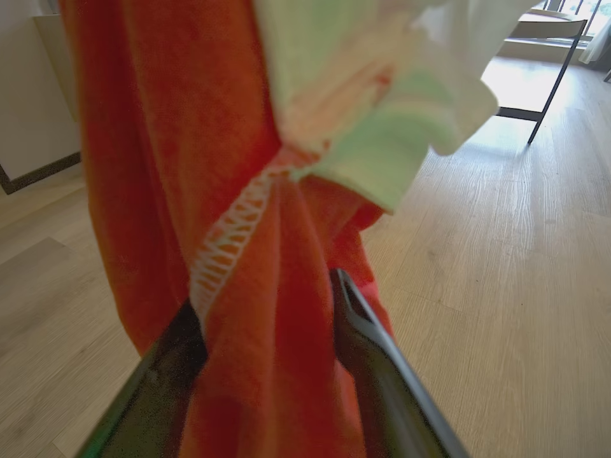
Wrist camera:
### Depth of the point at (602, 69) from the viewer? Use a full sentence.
The z-distance from the camera to the point at (602, 69) is 2.375 meters.

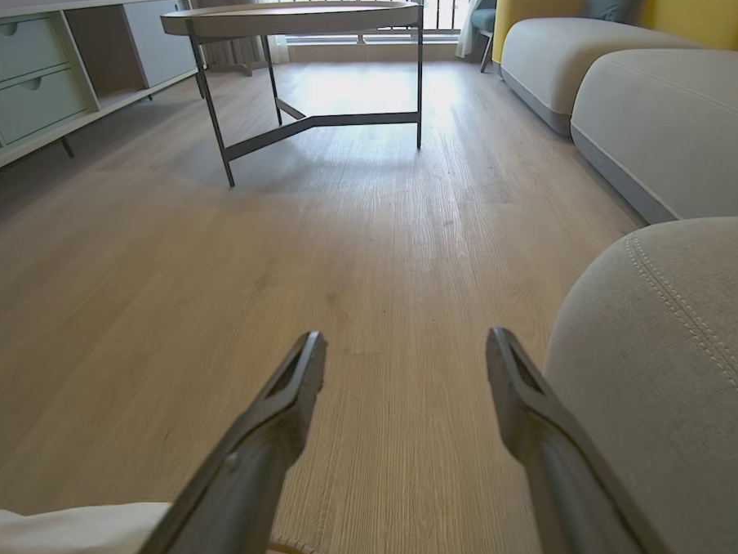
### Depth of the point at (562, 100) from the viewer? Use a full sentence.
The z-distance from the camera to the point at (562, 100) is 1.395 meters.

